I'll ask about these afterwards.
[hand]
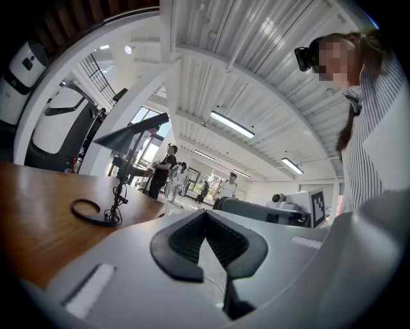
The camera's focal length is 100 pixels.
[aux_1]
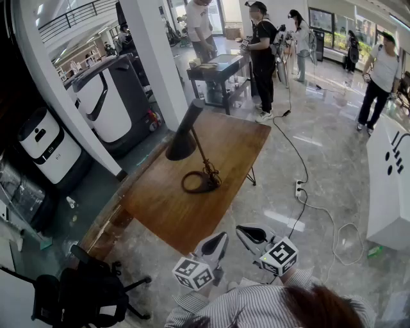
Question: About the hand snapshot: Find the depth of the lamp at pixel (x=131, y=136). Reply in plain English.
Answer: The distance between the camera and the lamp at pixel (x=131, y=136) comes out to 0.33 metres.

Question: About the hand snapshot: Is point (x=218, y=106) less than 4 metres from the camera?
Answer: yes

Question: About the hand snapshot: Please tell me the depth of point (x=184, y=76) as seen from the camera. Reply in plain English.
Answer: Point (x=184, y=76) sits 1.73 metres from the camera.

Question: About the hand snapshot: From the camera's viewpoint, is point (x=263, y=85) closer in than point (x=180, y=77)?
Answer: yes

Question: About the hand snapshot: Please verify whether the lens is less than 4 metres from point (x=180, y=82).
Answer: yes

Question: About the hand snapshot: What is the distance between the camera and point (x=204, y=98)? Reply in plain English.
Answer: The distance between the lens and point (x=204, y=98) is 2.17 metres.

